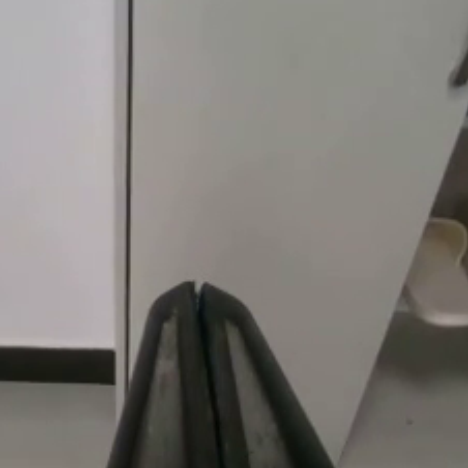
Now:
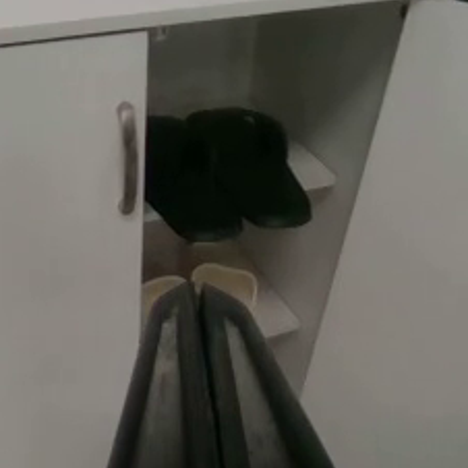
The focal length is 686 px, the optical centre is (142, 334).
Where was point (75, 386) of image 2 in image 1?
[334, 288]
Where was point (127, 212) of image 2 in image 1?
[458, 84]
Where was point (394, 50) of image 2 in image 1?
out of view
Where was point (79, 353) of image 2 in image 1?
[352, 248]
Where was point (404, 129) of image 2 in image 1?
out of view
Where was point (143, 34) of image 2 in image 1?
out of view
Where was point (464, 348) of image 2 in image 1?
out of view
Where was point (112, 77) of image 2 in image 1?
out of view
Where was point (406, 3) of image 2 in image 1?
out of view
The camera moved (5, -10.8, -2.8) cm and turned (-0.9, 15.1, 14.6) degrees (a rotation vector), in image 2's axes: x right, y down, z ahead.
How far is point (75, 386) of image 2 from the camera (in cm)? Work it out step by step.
Same point in image 1: (334, 288)
Lens distortion: small
Corrected for the turn = (334, 288) rotated by (0.9, -15.1, -14.6) degrees = (132, 256)
Disparity in y = 256 - 386 = -130 px
Pixels from centre = 256 - 334 = -78 px
Depth = (focal length × move down - pixels from centre × move ahead) / disparity = (686 × (-10.8) - (-78) × (-2.8)) / (-130) = (-7408.8 - 218.4) / (-130) = -7627.2 / (-130) = 58.7 cm
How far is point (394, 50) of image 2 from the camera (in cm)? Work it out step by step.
Same point in image 1: out of view, so can't triangulate
Depth by eye ≈ 50.6 cm
